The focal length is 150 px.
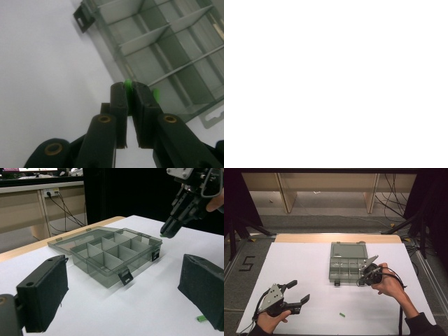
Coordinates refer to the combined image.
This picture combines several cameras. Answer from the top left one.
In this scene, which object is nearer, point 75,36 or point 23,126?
point 23,126

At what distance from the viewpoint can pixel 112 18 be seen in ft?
0.617

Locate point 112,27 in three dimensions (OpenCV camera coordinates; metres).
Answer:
(0.001, -0.074, 0.199)

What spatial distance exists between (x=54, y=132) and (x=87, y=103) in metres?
0.049

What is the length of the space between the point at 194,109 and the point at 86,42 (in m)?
0.149

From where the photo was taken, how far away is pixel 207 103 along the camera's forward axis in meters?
0.159

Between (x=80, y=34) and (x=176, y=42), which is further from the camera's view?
(x=80, y=34)

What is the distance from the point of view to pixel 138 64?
193 mm

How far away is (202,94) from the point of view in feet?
0.542

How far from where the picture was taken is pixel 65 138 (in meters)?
0.169

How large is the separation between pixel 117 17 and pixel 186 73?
0.353ft

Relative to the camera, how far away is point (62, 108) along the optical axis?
0.573ft

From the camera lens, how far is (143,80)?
0.190 meters

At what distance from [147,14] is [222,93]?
12.8cm

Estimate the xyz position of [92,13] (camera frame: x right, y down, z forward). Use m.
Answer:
(-0.021, -0.077, 0.166)

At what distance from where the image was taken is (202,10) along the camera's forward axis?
17.1cm

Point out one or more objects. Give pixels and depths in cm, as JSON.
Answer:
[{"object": "box", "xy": [183, 59], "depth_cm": 16.7}]
